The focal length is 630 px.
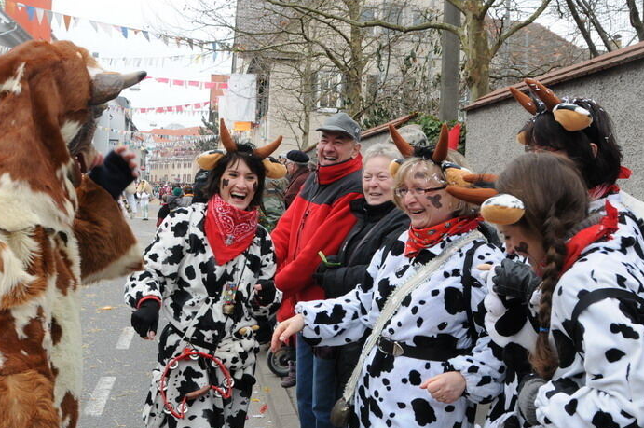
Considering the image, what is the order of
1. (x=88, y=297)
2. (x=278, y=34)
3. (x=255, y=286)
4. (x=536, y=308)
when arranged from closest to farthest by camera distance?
(x=536, y=308)
(x=255, y=286)
(x=88, y=297)
(x=278, y=34)

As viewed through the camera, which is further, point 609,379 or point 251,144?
point 251,144

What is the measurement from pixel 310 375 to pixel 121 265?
98.6 inches

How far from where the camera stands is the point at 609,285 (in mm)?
1693

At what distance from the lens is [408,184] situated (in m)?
2.70

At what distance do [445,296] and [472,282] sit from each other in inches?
4.6

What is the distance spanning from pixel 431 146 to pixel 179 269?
1.34 metres

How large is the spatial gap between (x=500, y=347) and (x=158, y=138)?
1920 inches

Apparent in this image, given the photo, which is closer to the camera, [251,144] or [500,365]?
[500,365]

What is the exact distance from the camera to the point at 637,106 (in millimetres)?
4120

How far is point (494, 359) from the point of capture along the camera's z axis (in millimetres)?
2395

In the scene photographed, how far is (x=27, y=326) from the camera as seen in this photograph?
4.51 ft

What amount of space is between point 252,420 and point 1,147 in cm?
446

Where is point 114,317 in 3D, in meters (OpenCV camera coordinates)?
(-3.09, 1.54, 9.20)

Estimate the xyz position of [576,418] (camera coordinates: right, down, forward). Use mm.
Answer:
(666, 536, 1677)

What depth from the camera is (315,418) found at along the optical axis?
402 centimetres

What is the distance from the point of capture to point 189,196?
881cm

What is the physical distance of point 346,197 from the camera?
384 cm

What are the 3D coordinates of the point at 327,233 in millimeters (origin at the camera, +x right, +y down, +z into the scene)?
(32, 117, 3762)

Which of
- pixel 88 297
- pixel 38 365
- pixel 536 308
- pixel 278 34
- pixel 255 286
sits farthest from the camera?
pixel 278 34

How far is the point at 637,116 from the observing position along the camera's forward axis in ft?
13.5

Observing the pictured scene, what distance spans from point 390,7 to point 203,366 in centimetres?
1300

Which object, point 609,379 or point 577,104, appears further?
point 577,104
